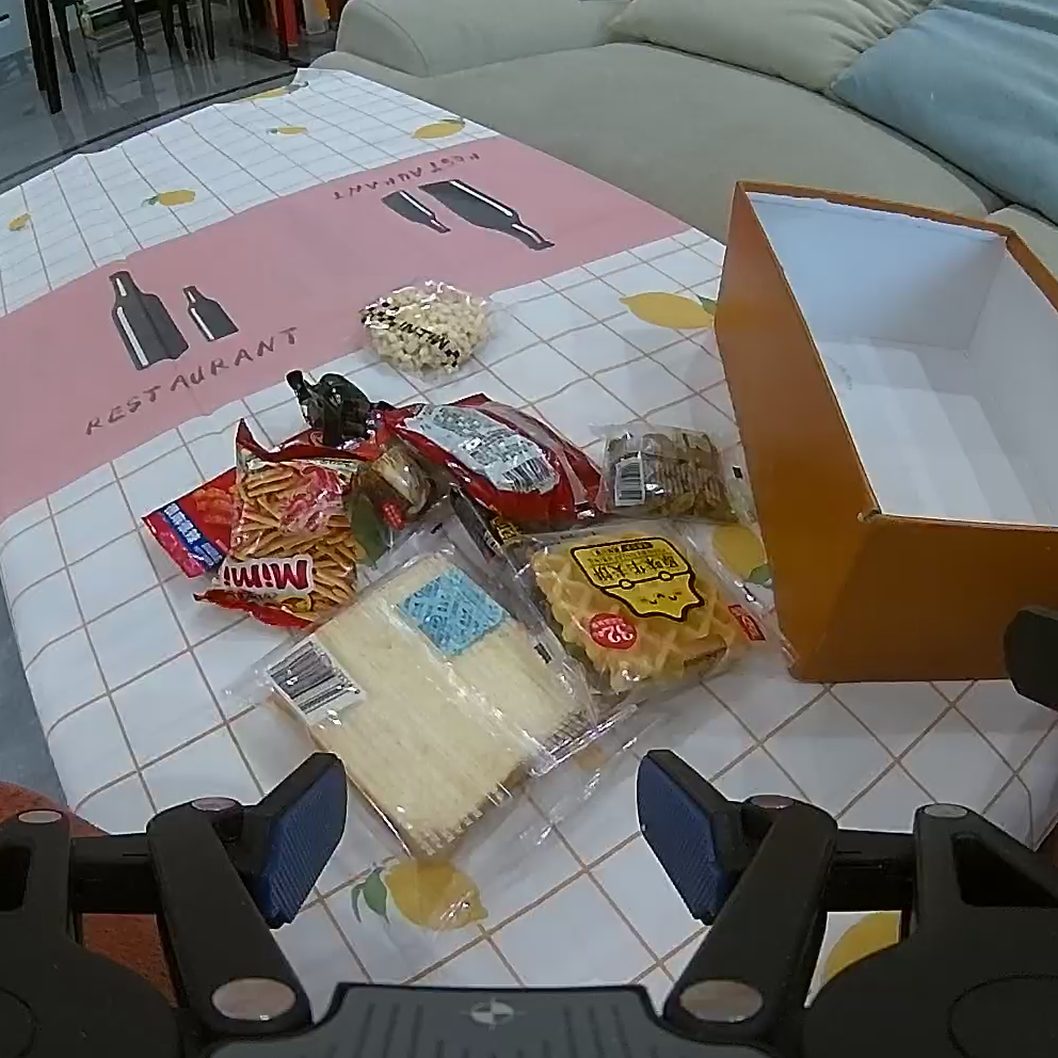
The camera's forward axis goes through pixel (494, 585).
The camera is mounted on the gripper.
where is the red snack packet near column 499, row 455 relative to the camera? answer as x, y, z in m, using x right, y down, z forward.
(0.006, -0.061, 0.380)
